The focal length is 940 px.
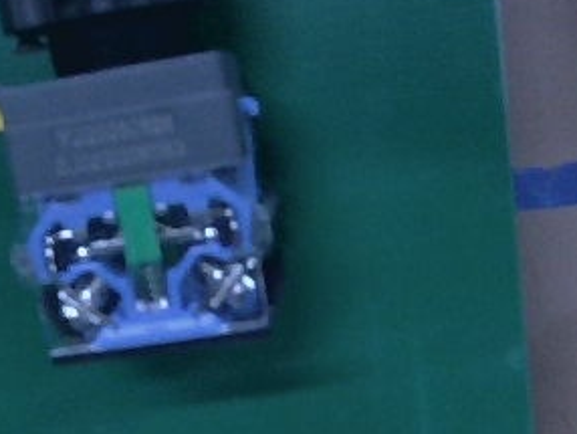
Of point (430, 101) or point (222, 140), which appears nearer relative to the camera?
point (222, 140)

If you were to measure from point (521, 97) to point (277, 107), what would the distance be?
0.09 metres

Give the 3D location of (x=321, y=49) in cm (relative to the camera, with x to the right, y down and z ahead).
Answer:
(0.5, -2.6, 15.1)

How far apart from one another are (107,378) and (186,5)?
0.06m

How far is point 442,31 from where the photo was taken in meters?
0.15

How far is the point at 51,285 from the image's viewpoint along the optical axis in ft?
0.41

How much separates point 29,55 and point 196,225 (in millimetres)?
47

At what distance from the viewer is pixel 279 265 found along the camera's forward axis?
152 mm

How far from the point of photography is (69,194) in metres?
0.12

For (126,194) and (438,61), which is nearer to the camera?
(126,194)

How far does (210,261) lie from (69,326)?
2.1 cm

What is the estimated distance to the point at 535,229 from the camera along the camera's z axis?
0.22 metres

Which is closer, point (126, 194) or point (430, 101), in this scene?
point (126, 194)

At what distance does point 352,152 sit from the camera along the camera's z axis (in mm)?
152

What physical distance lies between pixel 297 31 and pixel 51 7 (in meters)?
0.04

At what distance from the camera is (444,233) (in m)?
0.15

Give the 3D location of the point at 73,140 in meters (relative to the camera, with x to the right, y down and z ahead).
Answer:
(-0.028, -0.010, 0.123)

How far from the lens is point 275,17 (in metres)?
0.15

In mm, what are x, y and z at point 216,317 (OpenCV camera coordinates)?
(-10, 14, 127)

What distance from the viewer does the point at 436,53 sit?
15.1cm

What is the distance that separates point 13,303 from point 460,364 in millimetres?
75
